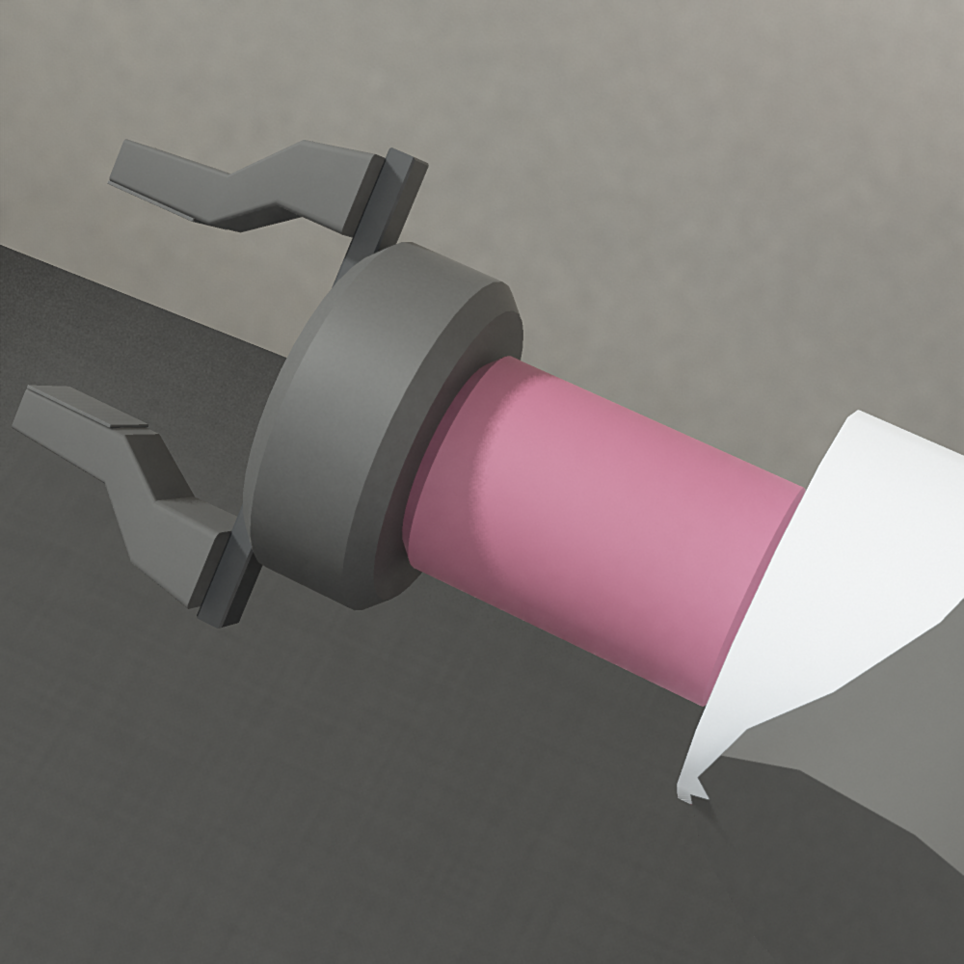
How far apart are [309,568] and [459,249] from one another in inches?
7.79

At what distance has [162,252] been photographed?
0.637 meters

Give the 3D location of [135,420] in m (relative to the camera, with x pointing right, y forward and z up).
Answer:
(-0.074, 0.420, 0.013)

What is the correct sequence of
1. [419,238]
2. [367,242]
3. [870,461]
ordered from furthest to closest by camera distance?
[419,238]
[367,242]
[870,461]

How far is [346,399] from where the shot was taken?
1.193 feet

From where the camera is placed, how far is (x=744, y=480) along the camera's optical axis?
371 millimetres

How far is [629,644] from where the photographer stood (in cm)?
37.1

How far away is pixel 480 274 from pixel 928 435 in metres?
0.186

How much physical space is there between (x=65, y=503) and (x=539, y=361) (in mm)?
162

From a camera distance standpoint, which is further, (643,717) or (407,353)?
(643,717)

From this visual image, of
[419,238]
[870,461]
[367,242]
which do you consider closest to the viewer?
[870,461]

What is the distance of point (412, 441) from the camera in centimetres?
36.5

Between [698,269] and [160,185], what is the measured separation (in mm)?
168

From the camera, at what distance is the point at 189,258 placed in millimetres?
633

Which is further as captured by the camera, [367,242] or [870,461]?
[367,242]

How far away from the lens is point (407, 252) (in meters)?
0.386

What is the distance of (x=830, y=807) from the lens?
1.057 feet

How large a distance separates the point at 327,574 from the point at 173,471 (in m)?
0.056

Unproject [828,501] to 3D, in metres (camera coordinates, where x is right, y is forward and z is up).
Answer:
(0.061, 0.346, -0.003)

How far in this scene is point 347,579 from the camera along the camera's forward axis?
0.378 metres

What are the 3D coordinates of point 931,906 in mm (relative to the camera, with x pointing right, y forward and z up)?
(73, 318, -69)

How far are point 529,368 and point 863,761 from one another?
0.109 meters

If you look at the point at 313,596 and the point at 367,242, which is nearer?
the point at 367,242
